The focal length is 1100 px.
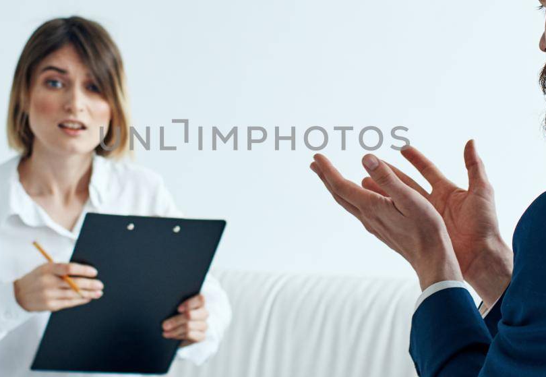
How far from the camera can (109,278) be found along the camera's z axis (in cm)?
191

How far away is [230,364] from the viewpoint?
8.06 ft

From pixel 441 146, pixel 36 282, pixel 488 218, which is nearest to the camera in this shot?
pixel 488 218

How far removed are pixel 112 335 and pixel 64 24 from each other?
2.09 ft

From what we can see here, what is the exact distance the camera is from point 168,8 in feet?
10.3

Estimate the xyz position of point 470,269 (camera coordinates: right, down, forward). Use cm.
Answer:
(25, 10, 140)

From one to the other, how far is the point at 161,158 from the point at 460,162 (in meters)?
0.88

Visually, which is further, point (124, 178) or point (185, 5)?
point (185, 5)

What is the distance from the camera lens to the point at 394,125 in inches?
122

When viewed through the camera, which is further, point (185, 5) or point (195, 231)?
point (185, 5)

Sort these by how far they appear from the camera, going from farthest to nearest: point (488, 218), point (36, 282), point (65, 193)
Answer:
point (65, 193) → point (36, 282) → point (488, 218)

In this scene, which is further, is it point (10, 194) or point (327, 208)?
point (327, 208)

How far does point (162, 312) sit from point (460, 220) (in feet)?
2.54

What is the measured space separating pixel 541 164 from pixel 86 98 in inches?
56.7

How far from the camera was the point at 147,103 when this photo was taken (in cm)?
320

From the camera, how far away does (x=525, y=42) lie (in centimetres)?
302

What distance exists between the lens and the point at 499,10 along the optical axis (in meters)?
3.01

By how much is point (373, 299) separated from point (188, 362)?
0.44 metres

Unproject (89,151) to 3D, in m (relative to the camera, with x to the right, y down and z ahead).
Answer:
(-0.37, -0.07, 2.18)

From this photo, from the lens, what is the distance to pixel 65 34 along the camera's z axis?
85.3 inches

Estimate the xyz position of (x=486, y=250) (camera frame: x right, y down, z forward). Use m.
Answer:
(0.27, 0.08, 1.39)

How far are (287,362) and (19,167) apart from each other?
28.7 inches

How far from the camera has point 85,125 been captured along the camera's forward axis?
2123 millimetres
